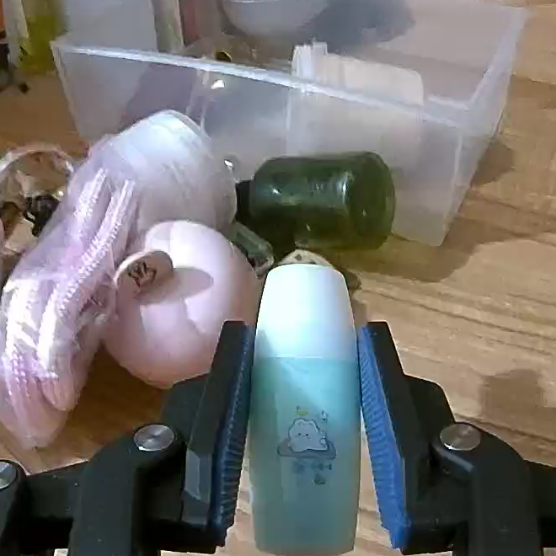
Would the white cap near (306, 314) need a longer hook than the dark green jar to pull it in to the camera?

no

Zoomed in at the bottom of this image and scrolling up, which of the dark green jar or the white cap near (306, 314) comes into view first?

the white cap

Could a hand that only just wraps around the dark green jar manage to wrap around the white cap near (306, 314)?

yes

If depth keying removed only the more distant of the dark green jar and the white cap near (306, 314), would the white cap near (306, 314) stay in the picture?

yes

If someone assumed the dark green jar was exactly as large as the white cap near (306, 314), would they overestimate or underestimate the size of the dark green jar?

underestimate

